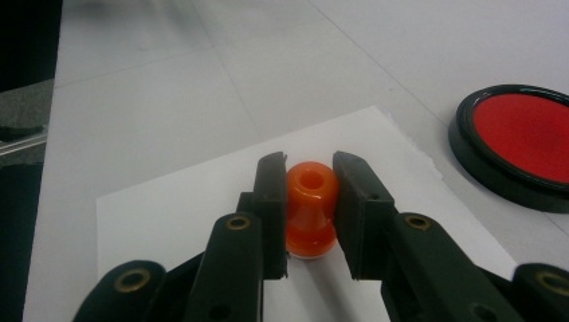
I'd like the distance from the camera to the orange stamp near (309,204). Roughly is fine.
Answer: That's 0.09 m.
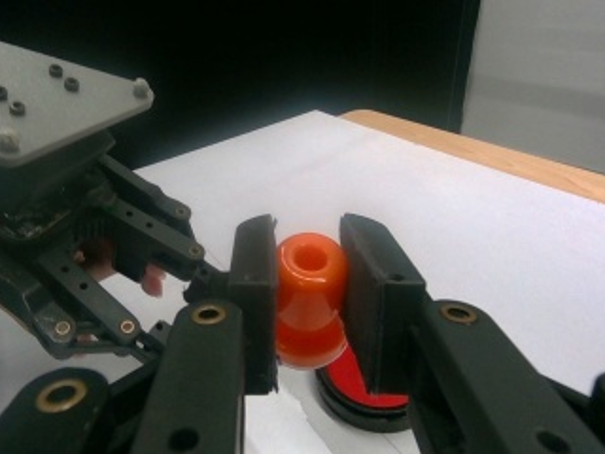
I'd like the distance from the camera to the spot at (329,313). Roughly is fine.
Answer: That's 0.10 m.
